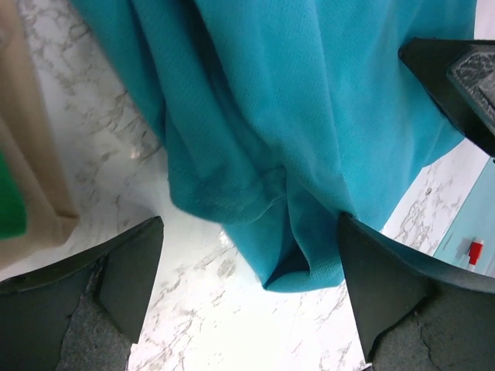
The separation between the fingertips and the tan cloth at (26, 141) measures 9.6 cm.
